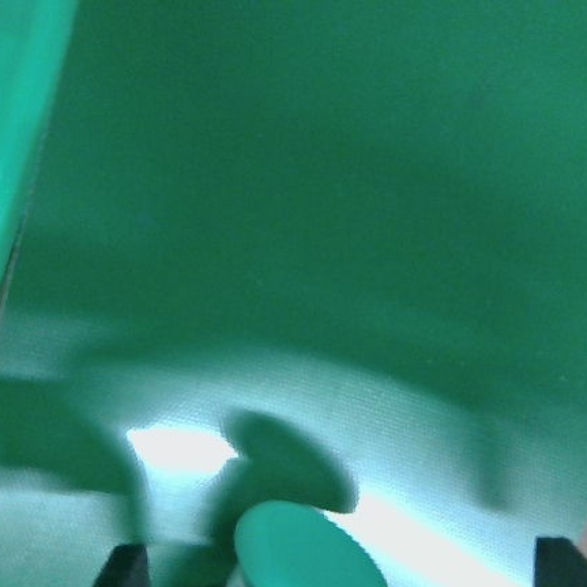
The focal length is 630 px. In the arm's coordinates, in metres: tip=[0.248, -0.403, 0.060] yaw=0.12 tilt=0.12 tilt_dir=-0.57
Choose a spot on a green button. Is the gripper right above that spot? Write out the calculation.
Green button: at (304, 565)
Where the gripper would land: (336, 555)
Gap right in the picture ≈ -0.010 m
Gap up in the picture ≈ 0.010 m
Picture right, in the arm's axes = (cos(yaw), sin(yaw)) = (cos(0.12), sin(0.12)) = (0.993, 0.120)
Picture up, in the arm's axes = (-sin(yaw), cos(yaw)) = (-0.120, 0.993)
Move = gap right × picture right + gap up × picture up = -0.010 × (0.993, 0.120) + 0.010 × (-0.120, 0.993) = (-0.011, 0.009) m
Target = tip + move = (0.248, -0.403) + (-0.011, 0.009) = (0.237, -0.394) m
Distance to move = √((-0.011)² + 0.009²) = 0.014 m
Lined up (within 0.02 m)? 0.014 < 0.02, so yes
